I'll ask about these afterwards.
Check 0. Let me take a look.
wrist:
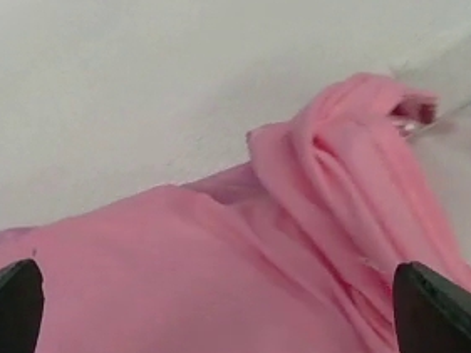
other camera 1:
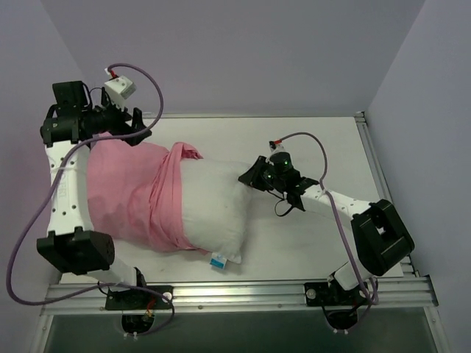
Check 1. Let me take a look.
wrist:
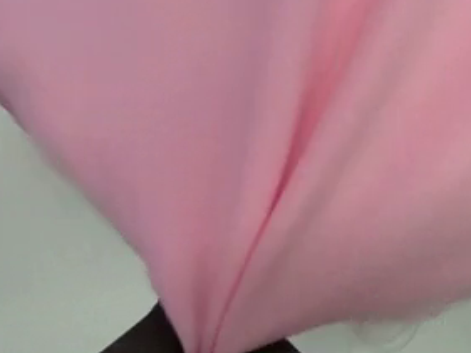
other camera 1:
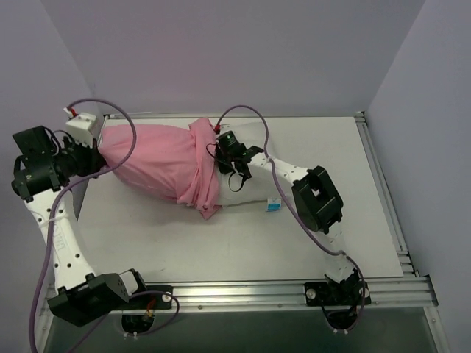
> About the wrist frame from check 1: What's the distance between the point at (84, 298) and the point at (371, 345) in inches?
About 7.6 inches
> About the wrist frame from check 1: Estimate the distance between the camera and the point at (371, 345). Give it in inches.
About 16.9 inches
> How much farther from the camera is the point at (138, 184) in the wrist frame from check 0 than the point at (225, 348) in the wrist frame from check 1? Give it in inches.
13.4 inches
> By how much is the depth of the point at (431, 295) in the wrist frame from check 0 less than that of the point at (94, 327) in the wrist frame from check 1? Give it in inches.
12.5 inches
